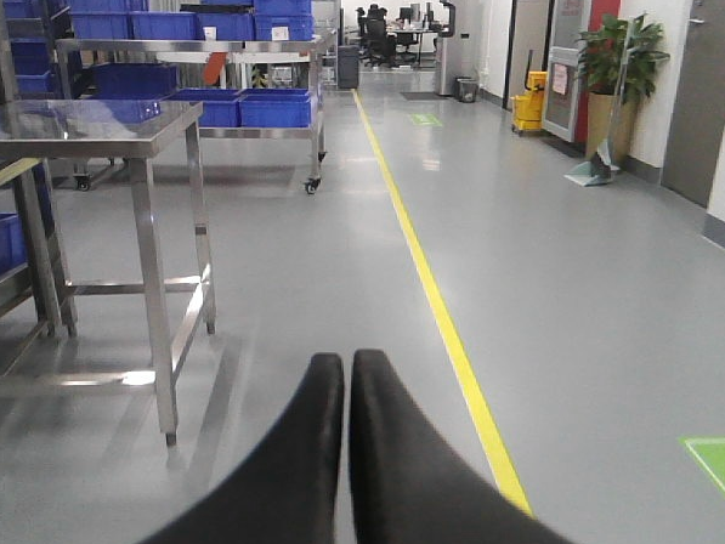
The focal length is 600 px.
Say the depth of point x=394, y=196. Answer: 141.2in
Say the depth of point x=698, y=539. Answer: 50.8in
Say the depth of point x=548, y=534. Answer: 2.9in
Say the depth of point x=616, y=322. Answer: 85.4in
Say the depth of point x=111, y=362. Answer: 73.7in
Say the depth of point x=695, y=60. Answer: 135.3in
